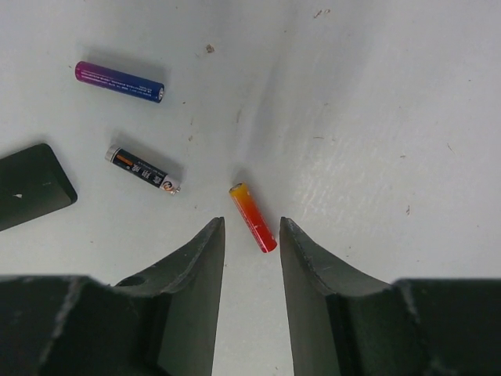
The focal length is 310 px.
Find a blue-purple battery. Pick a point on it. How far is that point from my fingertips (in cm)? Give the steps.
Where the fingertips would meet: pixel (251, 224), depth ≈ 14.9 cm
Blue-purple battery: pixel (89, 74), depth ≈ 15.1 cm
Ahead = object depth − fingertip depth = 15.1 − 14.9 = 0.2 cm
Right of the fingertips ≈ -8.1 cm
Down from the fingertips ≈ -7.5 cm
Straight-line distance = √(ahead² + right² + down²) = √(0.2² + (-8.1)² + (-7.5)²) = 11.0 cm
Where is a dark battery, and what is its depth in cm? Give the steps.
Position in the image: (117, 156)
Edge pixels: (108, 151), (179, 190)
Size in the image = √((179 − 108)² + (190 − 151)²) = 81 px
True size ≈ 4.3 cm
Distance = focal length × true size / size in the image = 310 × 4.3 / 81 = 16.5 cm
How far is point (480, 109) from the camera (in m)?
0.162
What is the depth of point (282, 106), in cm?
16.3
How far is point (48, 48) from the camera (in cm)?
15.6
